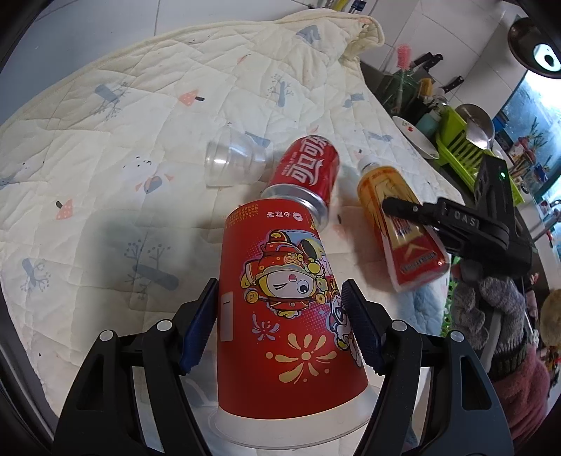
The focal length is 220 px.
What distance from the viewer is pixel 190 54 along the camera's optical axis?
0.652 feet

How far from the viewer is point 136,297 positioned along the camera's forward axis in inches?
5.64

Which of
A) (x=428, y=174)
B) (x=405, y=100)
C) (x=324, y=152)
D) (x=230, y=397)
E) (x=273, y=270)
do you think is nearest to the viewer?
(x=230, y=397)

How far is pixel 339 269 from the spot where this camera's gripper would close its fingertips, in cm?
10.8

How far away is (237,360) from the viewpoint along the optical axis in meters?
0.073

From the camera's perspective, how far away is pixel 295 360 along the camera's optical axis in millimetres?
68

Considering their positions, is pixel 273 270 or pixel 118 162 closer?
pixel 273 270

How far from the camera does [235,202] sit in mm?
222

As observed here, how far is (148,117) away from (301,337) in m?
0.272

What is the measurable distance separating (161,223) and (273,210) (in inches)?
5.05

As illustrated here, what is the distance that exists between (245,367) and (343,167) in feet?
1.007

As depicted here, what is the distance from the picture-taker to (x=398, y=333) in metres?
0.066

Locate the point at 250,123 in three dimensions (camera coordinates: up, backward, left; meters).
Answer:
(0.146, -0.281, 0.044)

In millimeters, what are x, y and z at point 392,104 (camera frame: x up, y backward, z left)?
(445, -624, -405)

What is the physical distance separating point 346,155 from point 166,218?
0.289m

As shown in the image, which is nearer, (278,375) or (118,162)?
(278,375)

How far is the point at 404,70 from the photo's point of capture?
0.505m

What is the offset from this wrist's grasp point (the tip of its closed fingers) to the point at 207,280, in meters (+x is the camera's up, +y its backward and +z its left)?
(-0.011, -0.042, 0.063)

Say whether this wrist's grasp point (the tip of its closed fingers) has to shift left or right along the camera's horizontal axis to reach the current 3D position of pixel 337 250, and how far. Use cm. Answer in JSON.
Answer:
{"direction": "right", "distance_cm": 6.1}

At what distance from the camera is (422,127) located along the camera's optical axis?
57.4 centimetres

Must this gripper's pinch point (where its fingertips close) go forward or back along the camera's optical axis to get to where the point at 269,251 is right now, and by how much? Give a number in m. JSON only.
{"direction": "back", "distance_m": 0.031}

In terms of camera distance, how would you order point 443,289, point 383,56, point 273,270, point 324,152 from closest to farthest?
point 273,270 < point 324,152 < point 443,289 < point 383,56

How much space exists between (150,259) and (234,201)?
104 mm

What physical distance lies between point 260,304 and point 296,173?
0.128 metres

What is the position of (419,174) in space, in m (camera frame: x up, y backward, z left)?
(0.117, -0.408, -0.309)

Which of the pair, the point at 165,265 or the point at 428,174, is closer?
the point at 165,265

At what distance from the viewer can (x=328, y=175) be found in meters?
0.195
